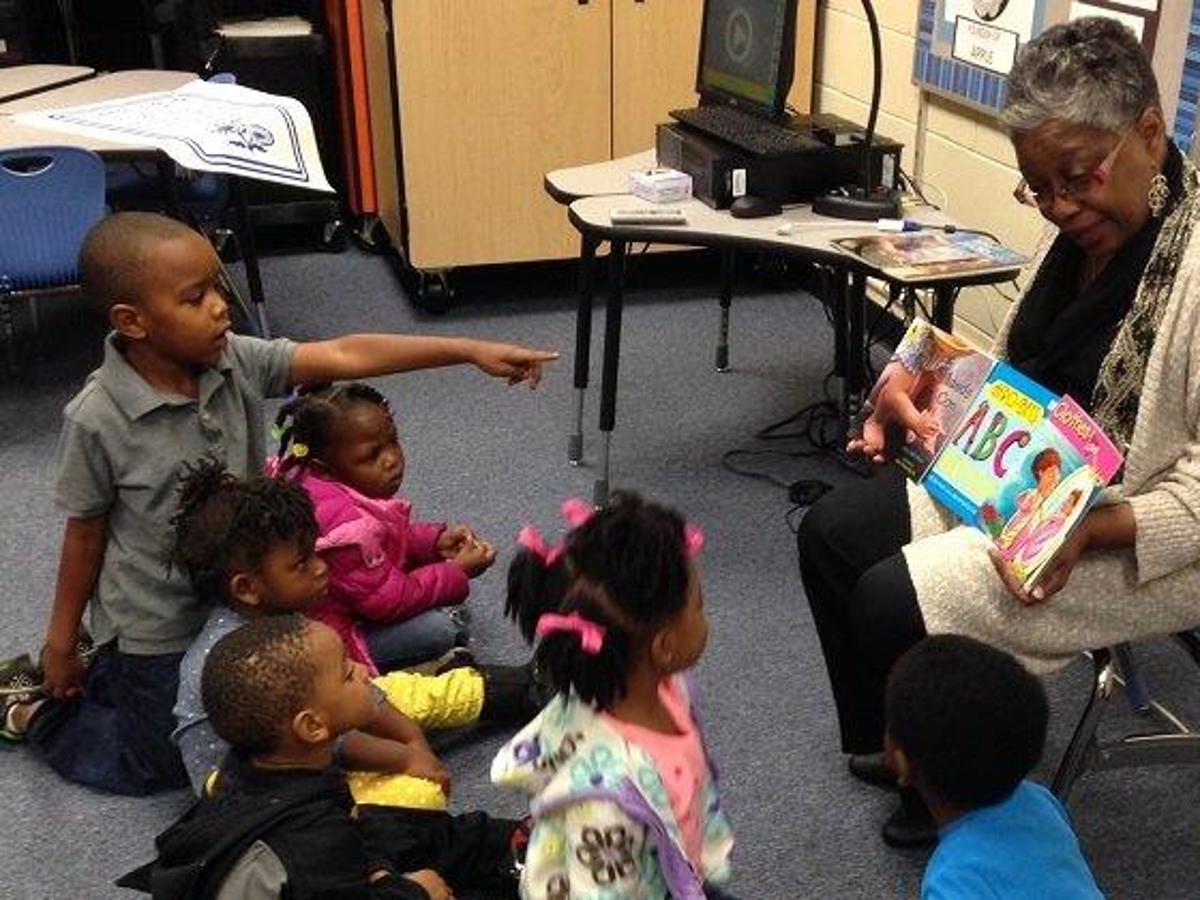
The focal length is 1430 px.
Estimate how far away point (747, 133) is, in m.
3.162
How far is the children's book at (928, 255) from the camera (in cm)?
277.9
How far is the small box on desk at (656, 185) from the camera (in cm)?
313.5
